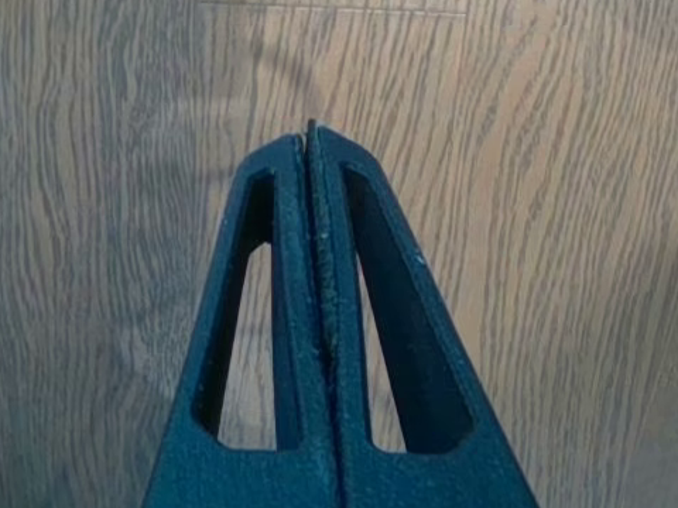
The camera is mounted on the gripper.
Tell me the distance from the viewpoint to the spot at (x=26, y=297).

47.1 cm.

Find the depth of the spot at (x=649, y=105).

46.0 cm.

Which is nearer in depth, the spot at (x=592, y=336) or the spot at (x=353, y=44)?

The spot at (x=353, y=44).

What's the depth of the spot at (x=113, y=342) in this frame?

48.7 cm.

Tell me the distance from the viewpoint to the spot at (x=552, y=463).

54.7 cm.

